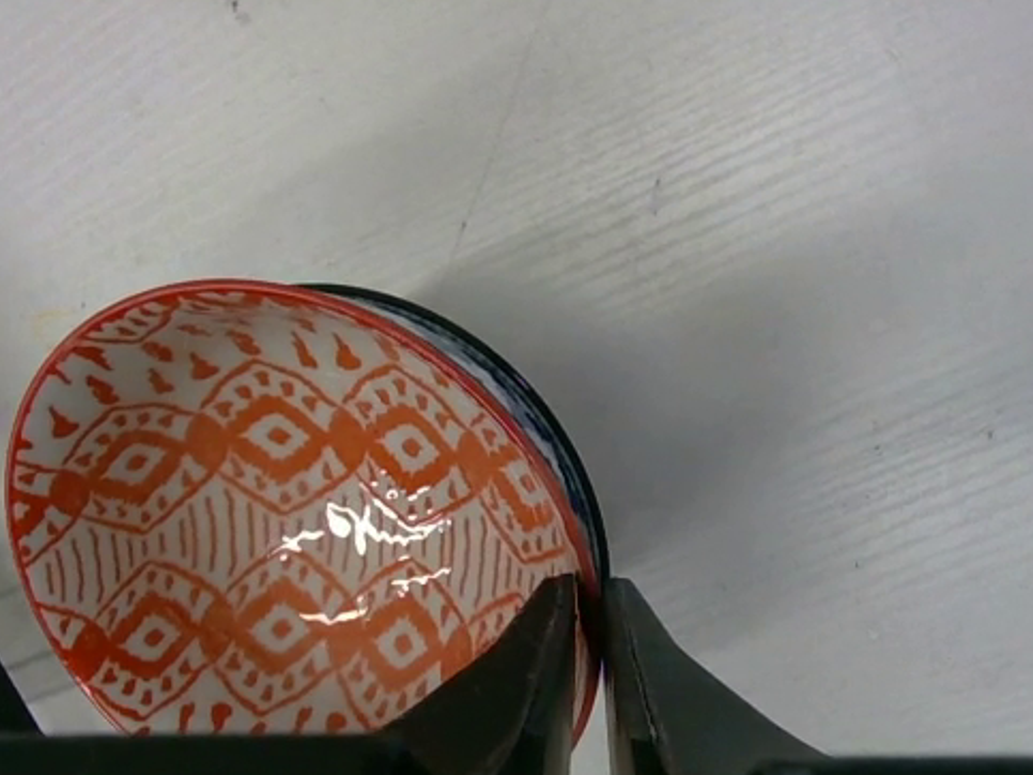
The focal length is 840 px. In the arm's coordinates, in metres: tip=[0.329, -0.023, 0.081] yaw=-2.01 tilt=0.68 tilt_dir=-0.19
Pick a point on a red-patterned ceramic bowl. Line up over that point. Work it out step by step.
Red-patterned ceramic bowl: at (281, 514)
Spot straight below the gripper: (586, 596)
Gap right in the image ≈ -0.078 m
Gap up in the image ≈ 0.003 m
Image right, in the arm's axes = (cos(yaw), sin(yaw)) = (cos(-2.01), sin(-2.01)) = (-0.425, -0.905)
Image up, in the arm's axes = (-sin(yaw), cos(yaw)) = (0.905, -0.425)
Move = gap right × image right + gap up × image up = -0.078 × (-0.425, -0.905) + 0.003 × (0.905, -0.425) = (0.036, 0.069) m
Goal = tip + move = (0.329, -0.023) + (0.036, 0.069) = (0.365, 0.046) m
Length of the move = √(0.036² + 0.069²) = 0.078 m
Lined up already (within 0.02 m)? 0.078 ≥ 0.02, so no
